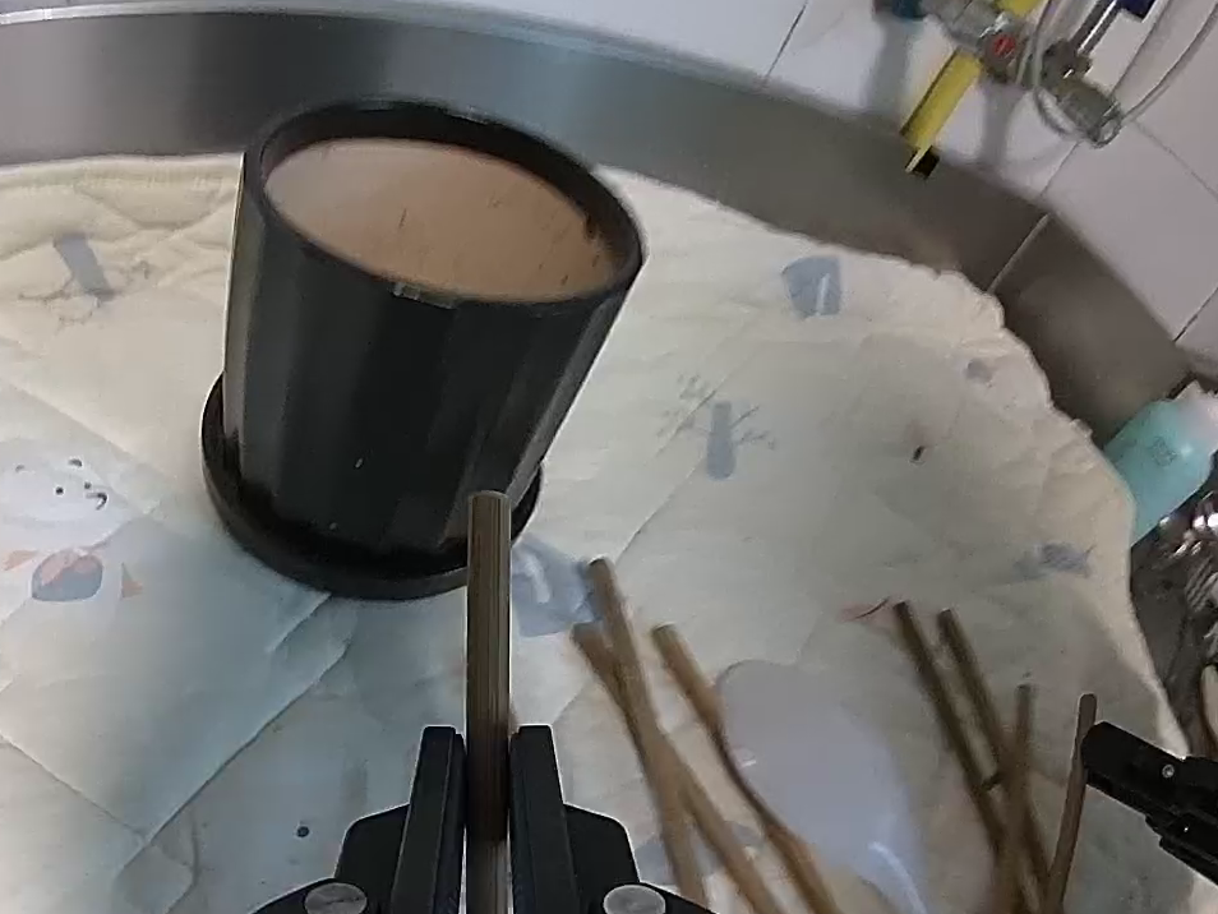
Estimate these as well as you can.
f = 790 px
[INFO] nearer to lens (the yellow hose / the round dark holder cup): The round dark holder cup
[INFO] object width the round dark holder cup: 0.090 m
